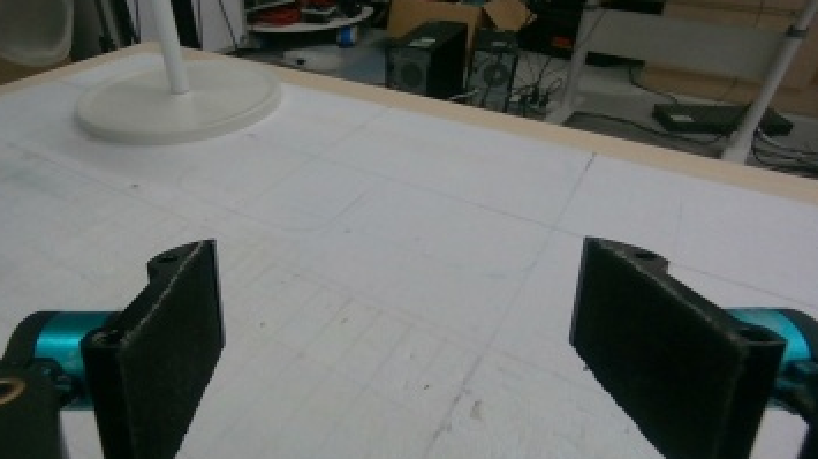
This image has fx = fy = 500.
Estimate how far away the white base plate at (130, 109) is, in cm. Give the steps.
Physical span ≈ 19.9 cm
Edge pixels: (80, 119), (280, 86)
Span in the image = √((280 - 80)² + (119 - 86)²) = 203 px
Distance from the camera = focal length · physical span / span in the image = 500 · 19.9 / 203 = 49.0 cm
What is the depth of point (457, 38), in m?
1.807
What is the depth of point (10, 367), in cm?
6.7
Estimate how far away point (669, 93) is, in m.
2.170
